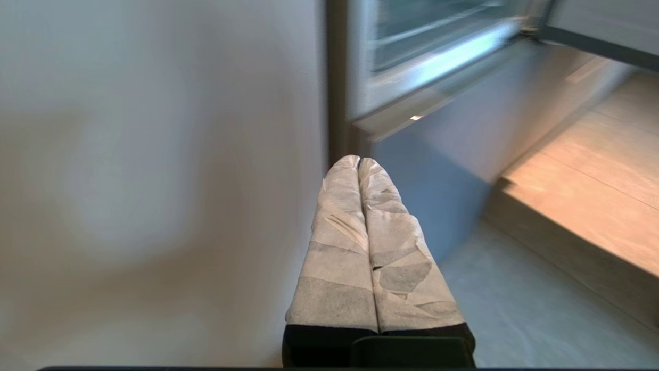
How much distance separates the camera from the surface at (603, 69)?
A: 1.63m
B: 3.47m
A
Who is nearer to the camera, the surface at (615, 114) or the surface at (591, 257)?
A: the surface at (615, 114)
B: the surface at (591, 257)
B
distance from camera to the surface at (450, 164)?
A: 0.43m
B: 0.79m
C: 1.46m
B
